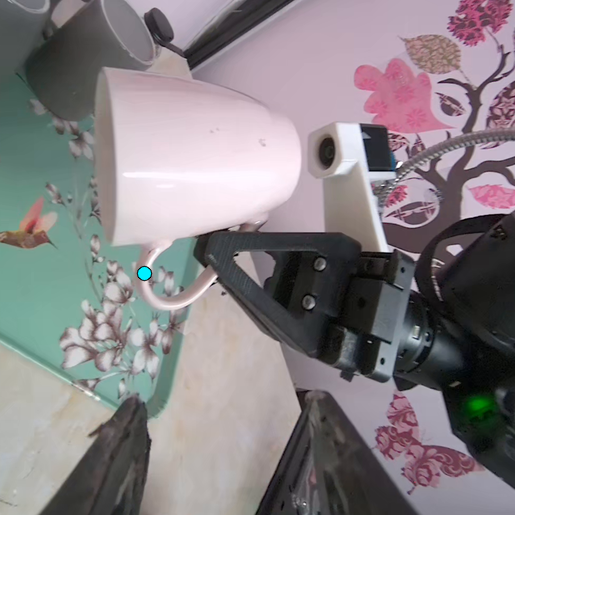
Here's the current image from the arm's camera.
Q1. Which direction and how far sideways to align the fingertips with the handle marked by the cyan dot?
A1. 0.040 meters left

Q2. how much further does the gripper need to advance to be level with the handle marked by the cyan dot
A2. 0.088 meters

